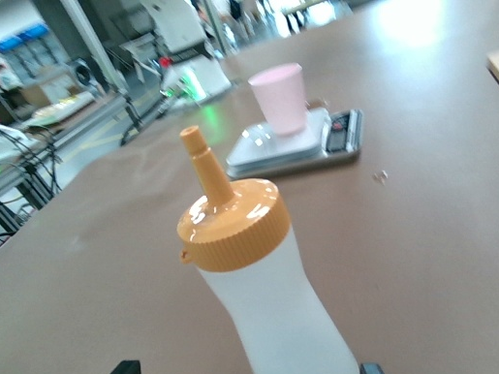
If a banner gradually covered the image from the bottom up, which of the bottle at pixel [235, 232] or the cup at pixel [277, 86] would be hidden first?
The bottle
If the bottle at pixel [235, 232] and the cup at pixel [277, 86] swapped places, would the bottle at pixel [235, 232] end up closer to the camera than it is now?
No
